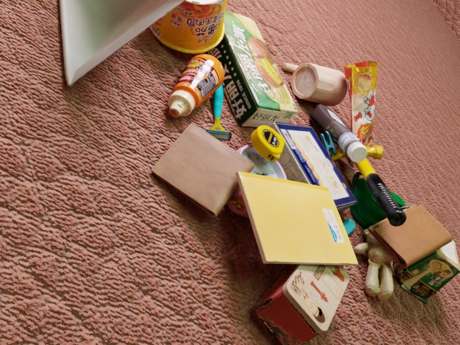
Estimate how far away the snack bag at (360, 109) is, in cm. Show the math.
Edges: (364, 61), (364, 144)
Physical size ≈ 18.6 cm
Size in pixels = 144 - 61 = 83 px
Focal length ≈ 570 px
Depth = focal length · physical size / size in pixels = 570 · 18.6 / 83 = 127.7 cm
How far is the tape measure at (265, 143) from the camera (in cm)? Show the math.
Edges: (252, 131), (280, 156)
Physical size ≈ 6.0 cm
Size in pixels = √((280 - 252)² + (156 - 131)²) = 38 px
Depth = focal length · physical size / size in pixels = 570 · 6.0 / 38 = 90.0 cm
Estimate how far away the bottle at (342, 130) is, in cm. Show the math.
Edges: (315, 107), (364, 159)
Physical size ≈ 14.6 cm
Size in pixels = √((364 - 315)² + (159 - 107)²) = 71 px
Depth = focal length · physical size / size in pixels = 570 · 14.6 / 71 = 117.2 cm
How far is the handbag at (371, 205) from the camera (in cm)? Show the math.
Edges: (353, 177), (406, 207)
Physical size ≈ 12.7 cm
Size in pixels = √((406 - 353)² + (207 - 177)²) = 61 px
Depth = focal length · physical size / size in pixels = 570 · 12.7 / 61 = 118.7 cm
